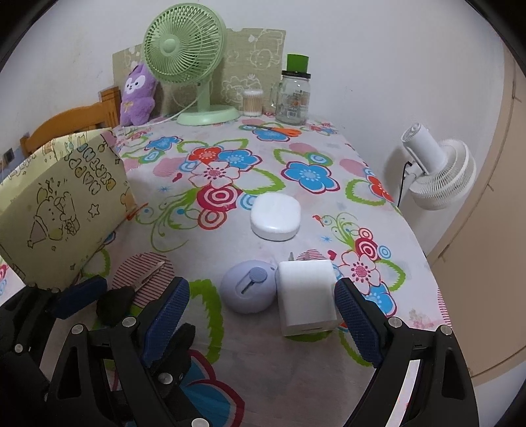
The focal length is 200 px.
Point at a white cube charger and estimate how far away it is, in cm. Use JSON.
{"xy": [306, 297], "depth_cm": 11.5}
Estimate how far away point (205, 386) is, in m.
0.09
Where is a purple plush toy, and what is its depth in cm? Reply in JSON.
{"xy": [136, 95], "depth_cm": 42.0}
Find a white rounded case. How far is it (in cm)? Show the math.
Pixel: (275, 217)
Opposite edges: (250, 215), (301, 219)
Span in pixels = √((301 − 250)² + (219 − 215)²) = 51 px
True span ≈ 4.5 cm
Depth = focal length × true span ÷ span in pixels = 200 × 4.5 ÷ 51 = 17.6 cm
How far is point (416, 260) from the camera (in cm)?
16.6
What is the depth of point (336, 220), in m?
0.20
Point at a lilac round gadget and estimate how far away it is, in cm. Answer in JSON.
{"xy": [248, 291], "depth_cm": 13.1}
